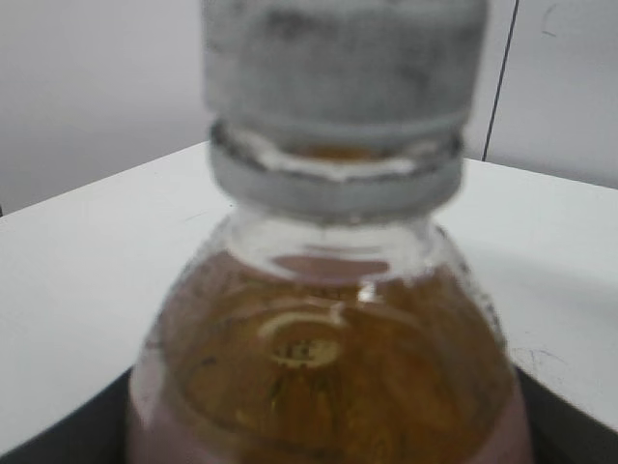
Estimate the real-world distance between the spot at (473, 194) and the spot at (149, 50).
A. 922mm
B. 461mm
B.
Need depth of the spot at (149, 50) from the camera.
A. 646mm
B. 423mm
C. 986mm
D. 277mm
A.
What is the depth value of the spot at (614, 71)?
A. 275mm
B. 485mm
B.
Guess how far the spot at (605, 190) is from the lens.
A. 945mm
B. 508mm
B.
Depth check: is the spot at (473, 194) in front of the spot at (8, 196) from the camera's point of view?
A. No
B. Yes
B.
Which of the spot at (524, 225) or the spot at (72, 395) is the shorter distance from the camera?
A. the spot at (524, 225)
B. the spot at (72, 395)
B.
